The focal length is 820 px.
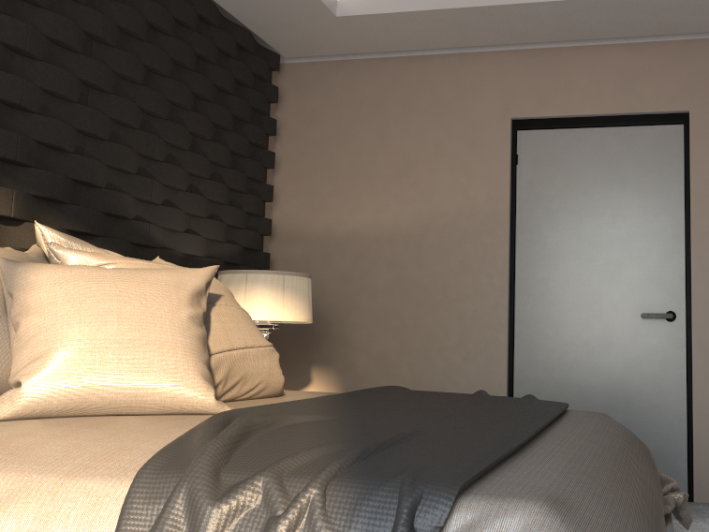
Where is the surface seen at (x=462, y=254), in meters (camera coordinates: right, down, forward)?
(0.61, -0.07, 4.68)

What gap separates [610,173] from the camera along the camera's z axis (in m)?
4.47

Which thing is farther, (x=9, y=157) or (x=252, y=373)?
(x=9, y=157)

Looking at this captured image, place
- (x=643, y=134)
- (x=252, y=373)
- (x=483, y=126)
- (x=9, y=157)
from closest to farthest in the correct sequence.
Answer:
(x=252, y=373)
(x=9, y=157)
(x=643, y=134)
(x=483, y=126)

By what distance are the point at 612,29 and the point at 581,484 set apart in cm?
345

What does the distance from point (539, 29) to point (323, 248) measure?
1.79 m

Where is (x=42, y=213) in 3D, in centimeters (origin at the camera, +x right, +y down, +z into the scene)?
(-114, -20, 325)

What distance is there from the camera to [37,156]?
10.5ft

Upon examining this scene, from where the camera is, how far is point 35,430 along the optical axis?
1763 mm

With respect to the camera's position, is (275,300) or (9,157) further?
(275,300)

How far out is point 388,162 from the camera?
4.90 meters

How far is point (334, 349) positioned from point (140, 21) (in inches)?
83.1

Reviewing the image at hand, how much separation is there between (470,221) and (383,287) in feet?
2.09

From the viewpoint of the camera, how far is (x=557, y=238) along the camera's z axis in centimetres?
454

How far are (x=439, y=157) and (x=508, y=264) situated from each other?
0.75 meters

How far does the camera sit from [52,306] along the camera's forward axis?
1970 mm

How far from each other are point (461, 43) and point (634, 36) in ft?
3.22

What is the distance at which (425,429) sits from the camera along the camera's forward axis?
5.40 feet

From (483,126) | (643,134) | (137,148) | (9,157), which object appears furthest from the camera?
(483,126)

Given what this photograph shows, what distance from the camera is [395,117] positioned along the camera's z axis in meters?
4.91

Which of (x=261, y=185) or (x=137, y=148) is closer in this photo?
(x=137, y=148)

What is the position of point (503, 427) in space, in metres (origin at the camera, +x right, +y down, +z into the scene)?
(0.32, 0.35, 1.75)

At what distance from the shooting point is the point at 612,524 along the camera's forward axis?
1.29 meters
